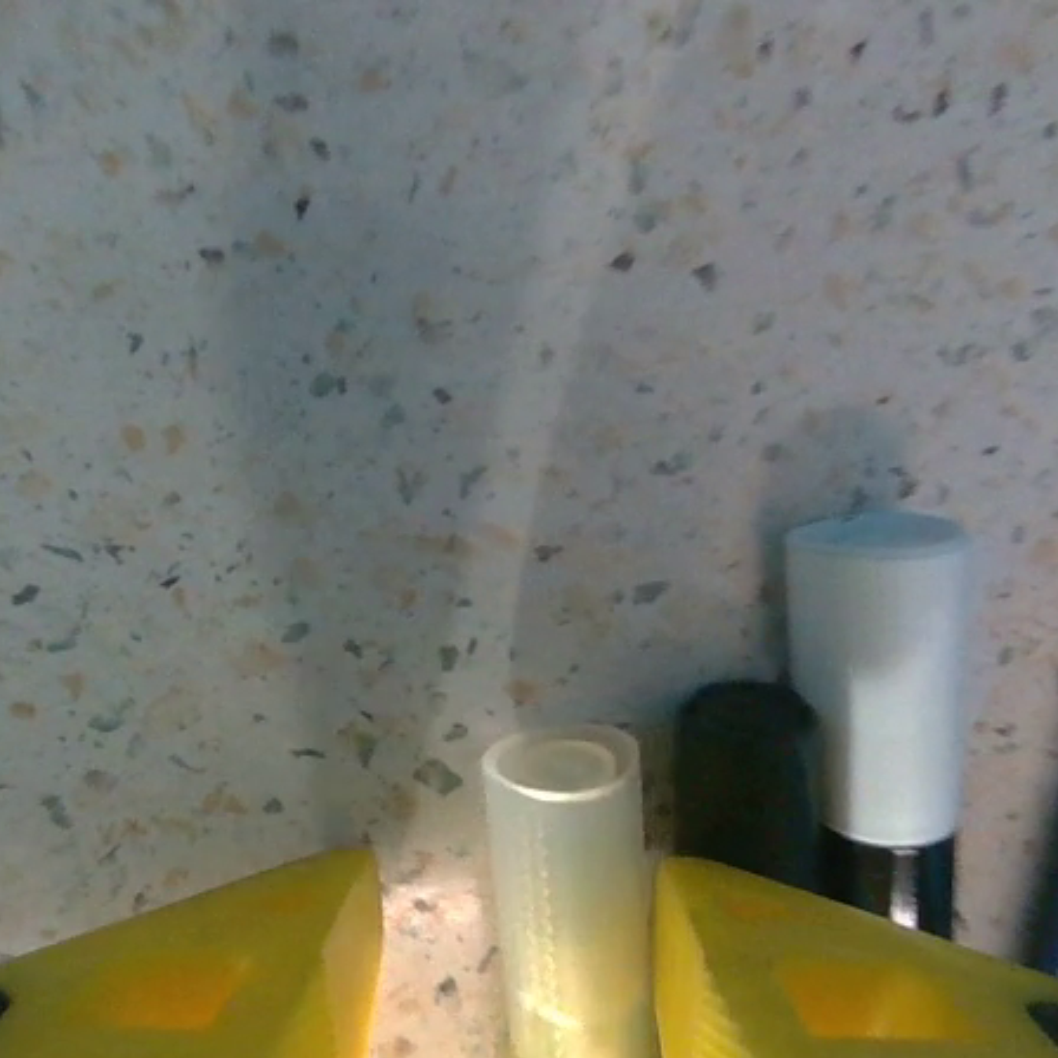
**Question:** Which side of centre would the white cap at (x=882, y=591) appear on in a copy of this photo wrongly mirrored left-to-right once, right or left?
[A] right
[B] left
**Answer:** [B] left

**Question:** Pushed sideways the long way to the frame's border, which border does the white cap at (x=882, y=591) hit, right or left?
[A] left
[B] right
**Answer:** [A] left

